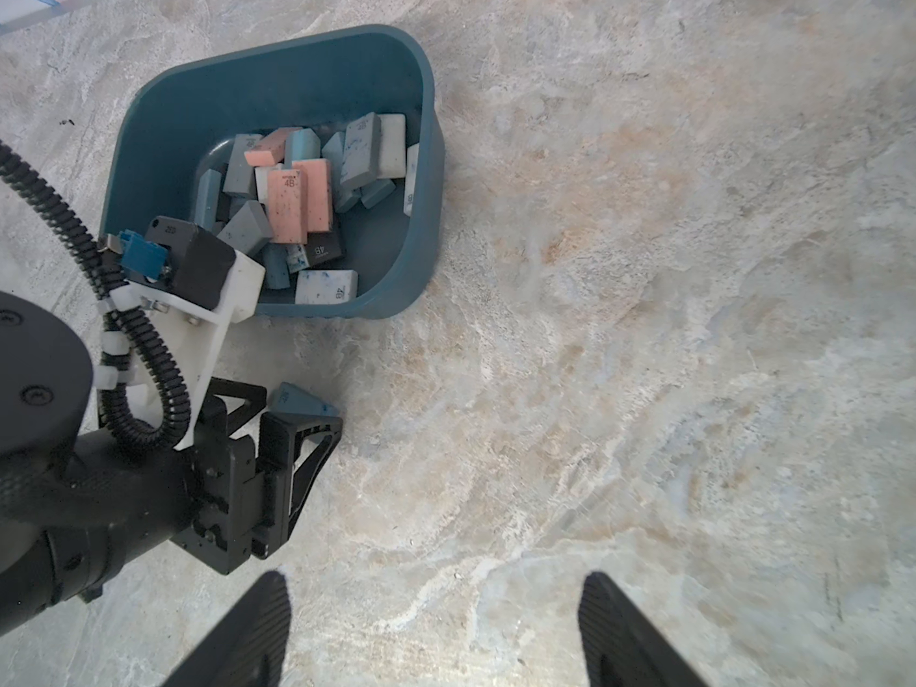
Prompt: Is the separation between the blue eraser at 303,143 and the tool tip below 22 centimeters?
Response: no

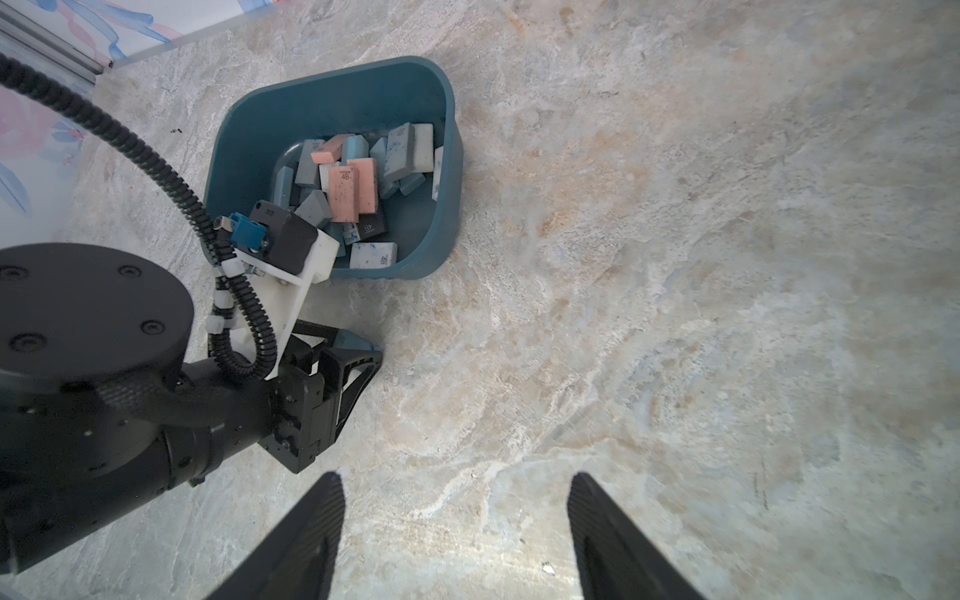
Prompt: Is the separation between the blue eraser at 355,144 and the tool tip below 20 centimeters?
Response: no

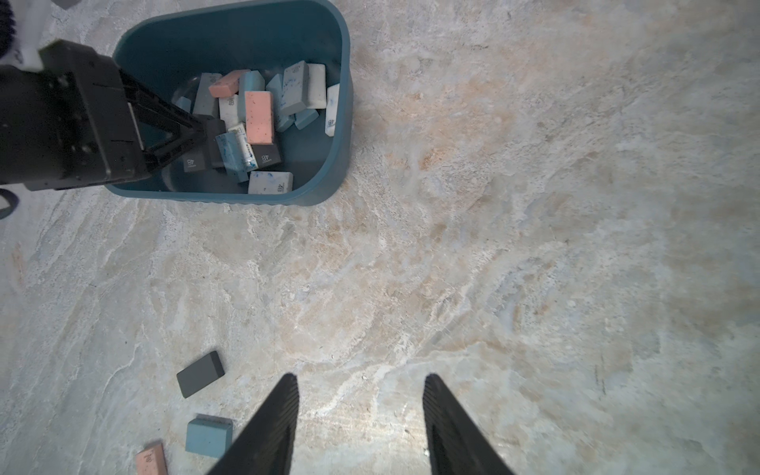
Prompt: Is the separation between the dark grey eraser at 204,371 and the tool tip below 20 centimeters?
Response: no

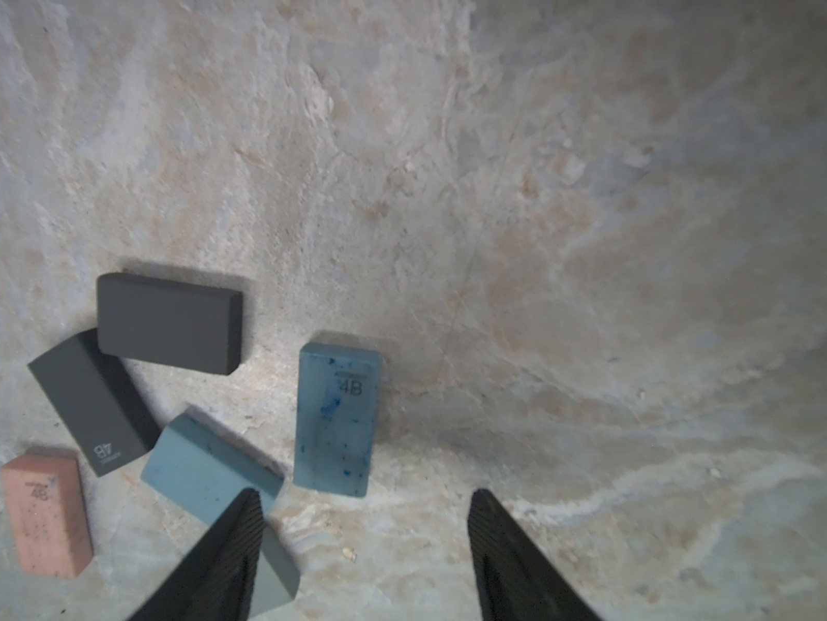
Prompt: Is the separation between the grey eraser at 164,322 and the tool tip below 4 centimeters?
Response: no

